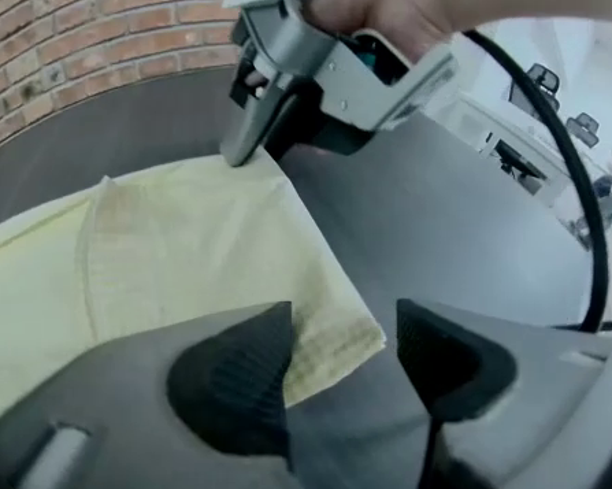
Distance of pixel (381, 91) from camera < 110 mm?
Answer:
yes
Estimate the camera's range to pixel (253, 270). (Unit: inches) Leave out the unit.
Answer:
5
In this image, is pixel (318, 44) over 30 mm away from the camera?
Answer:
yes
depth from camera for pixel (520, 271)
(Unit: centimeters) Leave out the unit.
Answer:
15
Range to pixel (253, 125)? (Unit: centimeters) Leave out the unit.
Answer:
13
